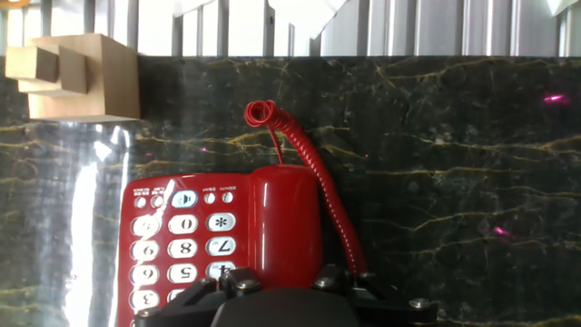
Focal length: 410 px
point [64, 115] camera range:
30.4 centimeters.
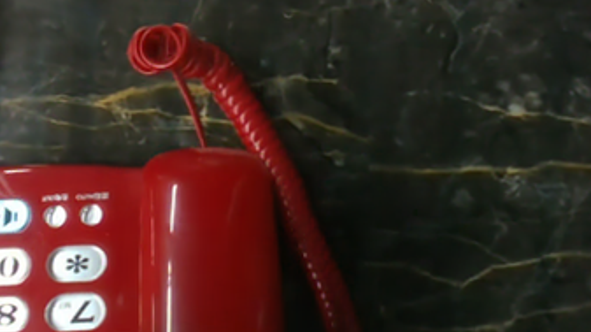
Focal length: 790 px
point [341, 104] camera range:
33.9 centimeters.
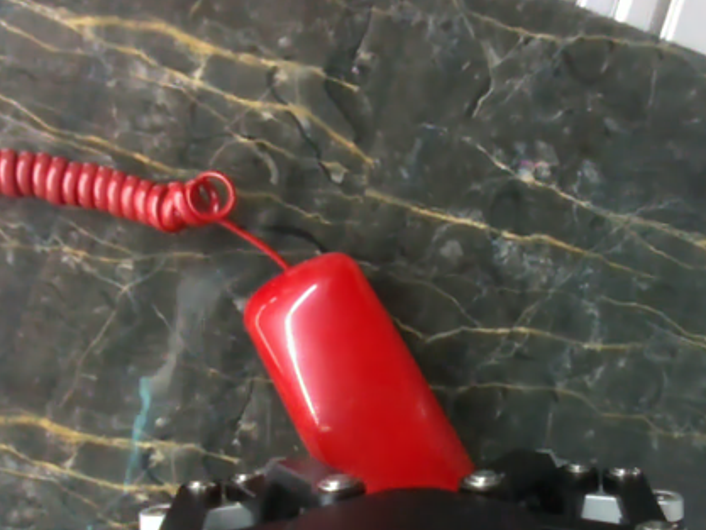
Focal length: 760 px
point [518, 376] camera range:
30.3 centimeters.
